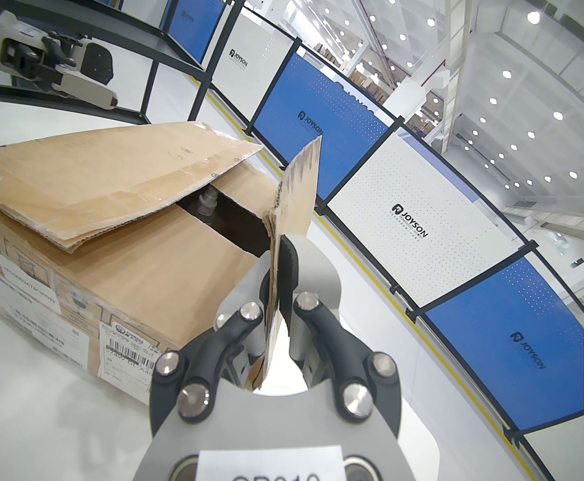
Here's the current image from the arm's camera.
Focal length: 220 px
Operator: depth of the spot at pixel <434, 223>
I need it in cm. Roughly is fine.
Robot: about 201 cm
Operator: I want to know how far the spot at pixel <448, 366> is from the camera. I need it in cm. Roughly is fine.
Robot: about 190 cm
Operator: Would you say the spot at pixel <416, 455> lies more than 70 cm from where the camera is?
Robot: no
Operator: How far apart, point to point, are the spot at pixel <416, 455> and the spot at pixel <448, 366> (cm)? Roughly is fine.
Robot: about 211 cm
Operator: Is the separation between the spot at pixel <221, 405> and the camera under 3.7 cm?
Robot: no
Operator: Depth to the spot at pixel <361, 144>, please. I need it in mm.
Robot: about 2212 mm
